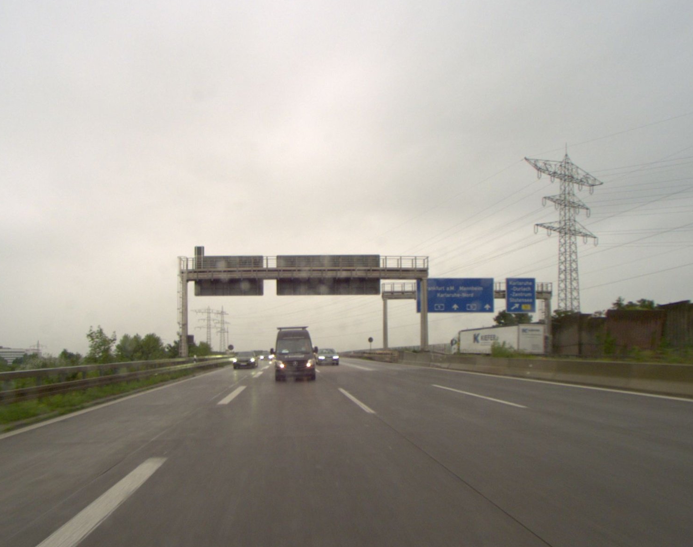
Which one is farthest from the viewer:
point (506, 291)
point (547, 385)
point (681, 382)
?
point (506, 291)

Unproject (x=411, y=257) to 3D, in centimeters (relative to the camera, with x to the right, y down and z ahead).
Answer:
(523, -124, 3791)

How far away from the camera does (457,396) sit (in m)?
13.1

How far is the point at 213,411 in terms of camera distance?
10641mm

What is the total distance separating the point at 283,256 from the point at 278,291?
3.95 m

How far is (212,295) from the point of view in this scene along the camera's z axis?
118 feet

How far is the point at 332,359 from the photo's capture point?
1596 inches

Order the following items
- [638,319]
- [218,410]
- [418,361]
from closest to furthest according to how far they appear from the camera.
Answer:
[218,410] → [418,361] → [638,319]

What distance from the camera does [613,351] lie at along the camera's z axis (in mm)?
44848

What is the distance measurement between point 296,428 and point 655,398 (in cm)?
1015

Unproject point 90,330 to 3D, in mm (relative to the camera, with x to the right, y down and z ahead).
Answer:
(-15743, 3280, 23915)

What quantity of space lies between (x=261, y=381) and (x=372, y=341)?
41.5 m

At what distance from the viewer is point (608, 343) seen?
149 feet

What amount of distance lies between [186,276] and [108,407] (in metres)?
24.3

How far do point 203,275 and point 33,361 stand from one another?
4396 cm

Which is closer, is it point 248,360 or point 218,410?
point 218,410

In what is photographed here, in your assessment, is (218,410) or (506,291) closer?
(218,410)

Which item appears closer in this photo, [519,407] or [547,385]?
[519,407]

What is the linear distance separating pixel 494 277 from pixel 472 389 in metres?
40.2

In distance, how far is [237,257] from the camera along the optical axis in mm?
35814

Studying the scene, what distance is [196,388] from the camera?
17.0 meters

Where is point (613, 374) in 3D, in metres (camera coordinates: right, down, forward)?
(8.35, 3.30, 14.54)

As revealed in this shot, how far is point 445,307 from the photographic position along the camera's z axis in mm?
51875
